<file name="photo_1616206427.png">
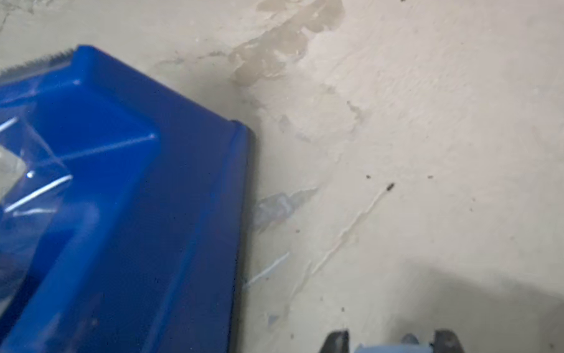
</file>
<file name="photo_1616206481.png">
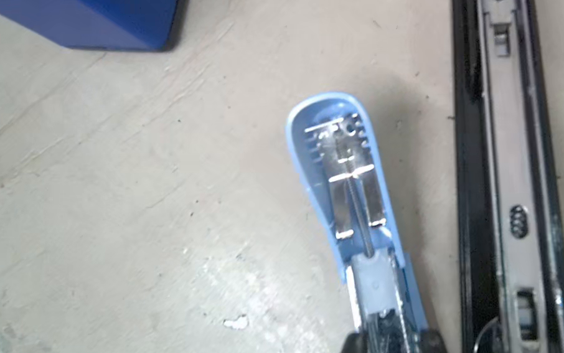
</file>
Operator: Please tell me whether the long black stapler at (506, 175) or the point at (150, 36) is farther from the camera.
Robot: The point at (150, 36)
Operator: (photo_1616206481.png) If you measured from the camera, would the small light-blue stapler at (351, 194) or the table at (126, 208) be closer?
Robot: The small light-blue stapler
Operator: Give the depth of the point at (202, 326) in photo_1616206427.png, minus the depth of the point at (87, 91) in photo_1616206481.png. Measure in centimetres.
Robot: -9.1 centimeters
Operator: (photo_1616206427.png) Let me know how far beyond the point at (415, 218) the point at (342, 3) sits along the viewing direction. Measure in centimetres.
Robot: Roughly 4.8 centimeters
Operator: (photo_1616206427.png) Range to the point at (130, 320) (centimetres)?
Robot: Roughly 11.7 centimeters
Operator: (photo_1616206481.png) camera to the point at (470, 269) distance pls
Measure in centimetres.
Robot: Roughly 13.6 centimeters
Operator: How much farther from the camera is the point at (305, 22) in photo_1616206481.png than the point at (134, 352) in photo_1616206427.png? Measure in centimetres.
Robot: 6.7 centimeters
